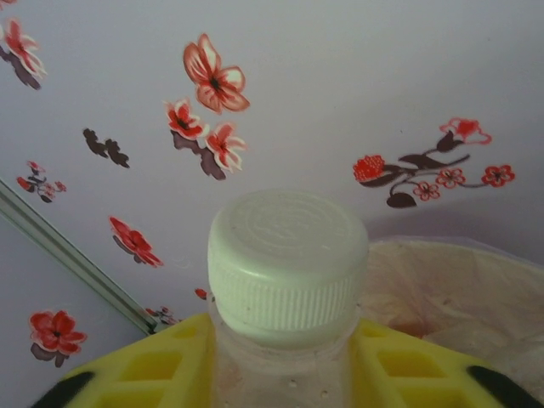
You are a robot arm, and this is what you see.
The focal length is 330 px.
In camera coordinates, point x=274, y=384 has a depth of 7.6 cm.
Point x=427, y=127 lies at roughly 25.0 cm from the camera.
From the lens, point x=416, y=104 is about 24.2 cm away.
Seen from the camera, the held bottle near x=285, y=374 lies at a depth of 7.5 cm.
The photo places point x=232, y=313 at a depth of 7.4 cm.
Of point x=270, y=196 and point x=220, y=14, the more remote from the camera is point x=220, y=14.
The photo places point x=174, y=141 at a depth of 36.0 cm.
